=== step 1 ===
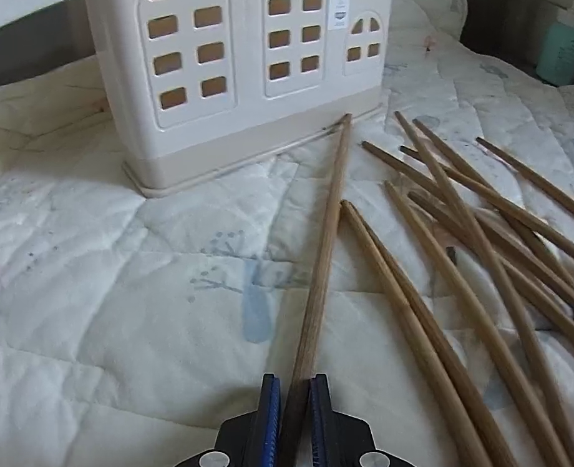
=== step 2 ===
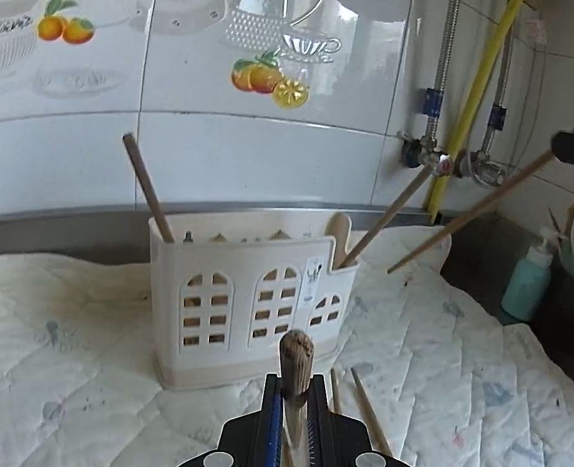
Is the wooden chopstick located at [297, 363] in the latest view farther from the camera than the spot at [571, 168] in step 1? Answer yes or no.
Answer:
no
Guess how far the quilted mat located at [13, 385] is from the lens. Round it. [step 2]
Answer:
about 27 centimeters
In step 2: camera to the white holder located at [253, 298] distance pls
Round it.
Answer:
about 31 centimeters
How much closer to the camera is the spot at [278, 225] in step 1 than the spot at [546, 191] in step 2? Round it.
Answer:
41 centimeters
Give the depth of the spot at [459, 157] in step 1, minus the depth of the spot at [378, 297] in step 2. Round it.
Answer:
-31 centimeters
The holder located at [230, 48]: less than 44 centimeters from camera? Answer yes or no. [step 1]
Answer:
yes
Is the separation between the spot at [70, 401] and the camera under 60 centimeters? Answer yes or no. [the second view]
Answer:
yes
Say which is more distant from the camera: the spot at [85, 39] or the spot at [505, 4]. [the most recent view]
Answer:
the spot at [505, 4]
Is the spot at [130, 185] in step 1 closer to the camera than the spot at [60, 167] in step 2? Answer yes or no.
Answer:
yes
